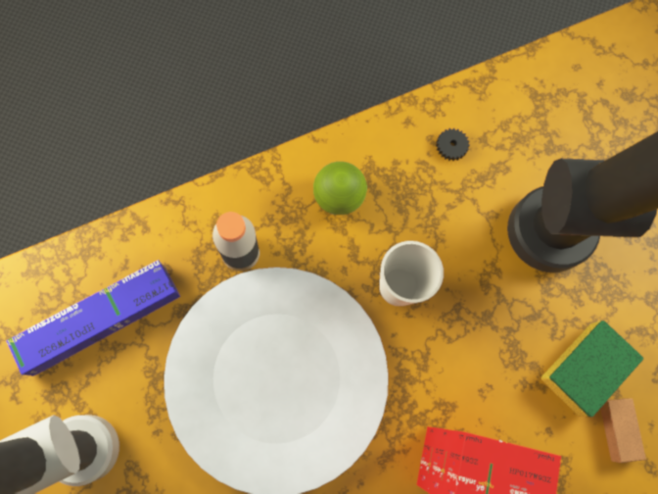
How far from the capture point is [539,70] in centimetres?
87.0

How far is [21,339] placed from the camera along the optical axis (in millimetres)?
712

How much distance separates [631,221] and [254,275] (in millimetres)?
420

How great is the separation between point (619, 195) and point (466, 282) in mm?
246

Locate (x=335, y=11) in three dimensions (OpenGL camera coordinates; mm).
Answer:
(17, 645, -1725)

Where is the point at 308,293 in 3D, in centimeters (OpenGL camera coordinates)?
(-2.5, -5.7, -76.6)

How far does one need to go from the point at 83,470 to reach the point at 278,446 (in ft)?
0.709

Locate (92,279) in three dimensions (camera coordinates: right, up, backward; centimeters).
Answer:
(-29.3, -4.1, -76.9)

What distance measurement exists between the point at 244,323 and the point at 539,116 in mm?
478

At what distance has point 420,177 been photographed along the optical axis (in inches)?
32.40

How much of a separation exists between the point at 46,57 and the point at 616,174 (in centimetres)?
153.8

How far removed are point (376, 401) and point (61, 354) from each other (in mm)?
369

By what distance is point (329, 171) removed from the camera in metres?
0.754

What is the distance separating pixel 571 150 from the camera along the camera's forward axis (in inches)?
33.18

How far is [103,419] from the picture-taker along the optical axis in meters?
0.723

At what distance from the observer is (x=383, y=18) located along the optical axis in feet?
5.664

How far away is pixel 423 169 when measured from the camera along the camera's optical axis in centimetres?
82.6

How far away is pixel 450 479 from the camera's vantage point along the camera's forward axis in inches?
23.15
